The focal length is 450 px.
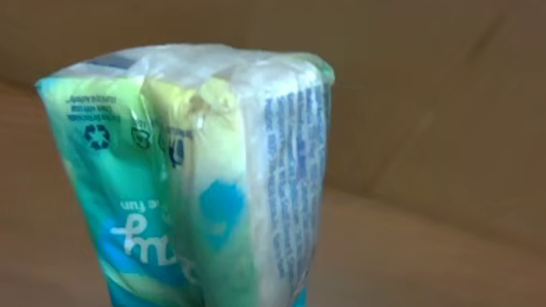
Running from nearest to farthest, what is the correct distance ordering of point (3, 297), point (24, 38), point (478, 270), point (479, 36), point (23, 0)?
point (479, 36)
point (3, 297)
point (23, 0)
point (24, 38)
point (478, 270)

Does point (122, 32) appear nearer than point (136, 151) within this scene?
No

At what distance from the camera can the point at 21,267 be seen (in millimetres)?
333

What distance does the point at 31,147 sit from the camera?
1.283ft

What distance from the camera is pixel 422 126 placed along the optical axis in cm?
36.0

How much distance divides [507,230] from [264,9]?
31.9 cm

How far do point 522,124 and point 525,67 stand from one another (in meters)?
0.056

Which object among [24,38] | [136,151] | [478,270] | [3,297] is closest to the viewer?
[136,151]

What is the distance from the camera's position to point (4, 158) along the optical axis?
14.95 inches

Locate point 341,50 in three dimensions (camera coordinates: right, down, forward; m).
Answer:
(0.047, -0.070, 0.318)

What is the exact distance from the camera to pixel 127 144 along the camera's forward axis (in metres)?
0.084

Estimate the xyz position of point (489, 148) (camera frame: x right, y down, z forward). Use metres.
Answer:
(0.169, -0.003, 0.363)

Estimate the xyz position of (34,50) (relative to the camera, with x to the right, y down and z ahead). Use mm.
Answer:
(-209, -90, 389)

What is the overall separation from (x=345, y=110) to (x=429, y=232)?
5.93 inches

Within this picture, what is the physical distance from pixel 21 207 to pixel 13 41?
0.477 ft

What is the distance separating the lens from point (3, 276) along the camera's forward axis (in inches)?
12.84

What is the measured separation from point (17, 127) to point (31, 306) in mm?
167

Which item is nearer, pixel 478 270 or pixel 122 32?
pixel 122 32

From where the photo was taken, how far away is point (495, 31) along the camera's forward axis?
281 mm

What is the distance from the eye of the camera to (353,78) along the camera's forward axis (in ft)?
1.103

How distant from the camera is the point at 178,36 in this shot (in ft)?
1.117

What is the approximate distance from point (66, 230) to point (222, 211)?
13.04 inches

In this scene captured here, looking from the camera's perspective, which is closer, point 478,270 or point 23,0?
point 23,0
